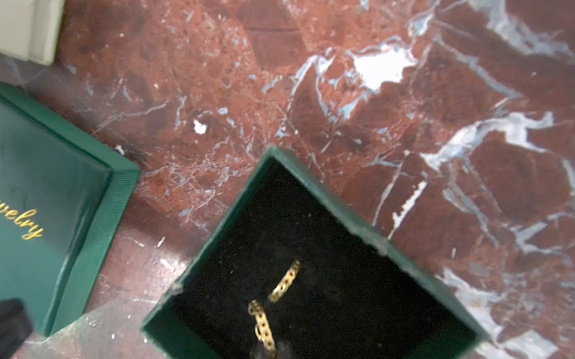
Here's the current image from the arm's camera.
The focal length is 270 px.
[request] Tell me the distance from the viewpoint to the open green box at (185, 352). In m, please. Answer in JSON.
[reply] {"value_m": 0.099}
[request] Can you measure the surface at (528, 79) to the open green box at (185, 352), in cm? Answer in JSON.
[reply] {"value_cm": 15.6}
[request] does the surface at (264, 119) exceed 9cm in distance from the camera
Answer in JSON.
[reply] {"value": true}
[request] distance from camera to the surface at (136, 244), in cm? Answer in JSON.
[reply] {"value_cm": 12.9}
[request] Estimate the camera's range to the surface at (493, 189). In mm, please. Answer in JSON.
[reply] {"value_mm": 108}
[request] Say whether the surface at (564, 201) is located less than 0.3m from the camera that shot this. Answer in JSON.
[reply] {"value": true}
